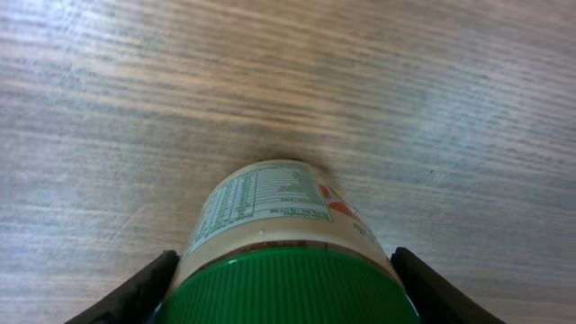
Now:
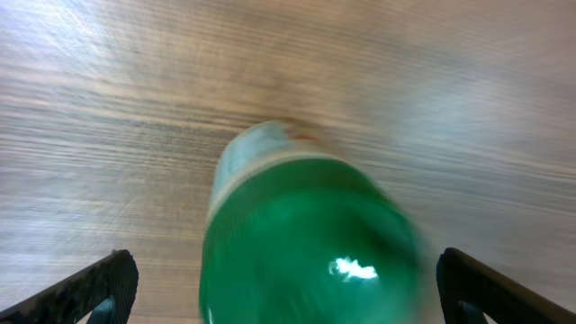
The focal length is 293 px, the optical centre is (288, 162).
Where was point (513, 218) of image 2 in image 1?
out of view
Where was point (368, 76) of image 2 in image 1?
[435, 60]
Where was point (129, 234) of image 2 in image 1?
[134, 250]
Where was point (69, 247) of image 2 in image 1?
[61, 265]
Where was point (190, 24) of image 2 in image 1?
out of view
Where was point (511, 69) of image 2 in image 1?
out of view
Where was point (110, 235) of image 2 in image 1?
[112, 251]
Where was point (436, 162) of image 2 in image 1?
[507, 167]
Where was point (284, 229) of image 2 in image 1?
moved
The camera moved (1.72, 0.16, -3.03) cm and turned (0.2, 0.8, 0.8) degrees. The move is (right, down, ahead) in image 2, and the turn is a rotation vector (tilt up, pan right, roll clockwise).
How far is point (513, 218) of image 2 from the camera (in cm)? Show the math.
Match in image 1: out of view, so can't triangulate
Depth ≈ 20.1 cm
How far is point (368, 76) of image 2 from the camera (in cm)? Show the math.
Match in image 1: (435, 60)
Lens distortion: small
With the camera's turn undone = (435, 60) rotated by (-0.2, -0.8, -0.8) degrees = (428, 60)
Shift in x = 428 − 368 = 60 px
Pixels from centre = 428 − 288 = 140 px
Depth = (focal length × move right − pixels from centre × move ahead) ÷ shift = (293 × 1.72 − 140 × (-3.03)) ÷ 60 = (503.96 − (-424.2)) ÷ 60 = 928.16 ÷ 60 = 15.5 cm
